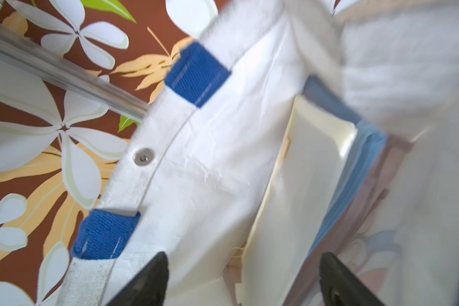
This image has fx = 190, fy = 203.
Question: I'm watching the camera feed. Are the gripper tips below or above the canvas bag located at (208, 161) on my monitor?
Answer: below

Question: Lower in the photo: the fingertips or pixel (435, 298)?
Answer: pixel (435, 298)

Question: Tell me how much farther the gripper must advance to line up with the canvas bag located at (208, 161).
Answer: 11.7 centimeters

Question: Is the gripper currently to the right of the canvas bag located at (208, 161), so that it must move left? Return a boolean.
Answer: true

